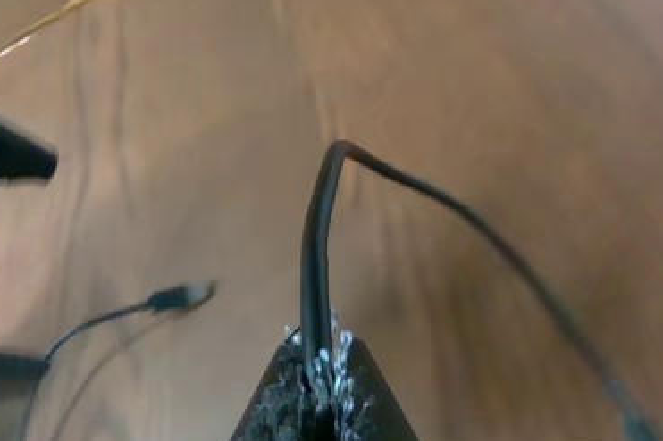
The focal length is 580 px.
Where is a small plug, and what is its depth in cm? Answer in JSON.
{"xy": [186, 295], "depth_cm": 41.1}
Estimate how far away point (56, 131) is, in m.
0.64
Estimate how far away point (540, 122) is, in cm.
38.0
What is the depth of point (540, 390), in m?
0.29
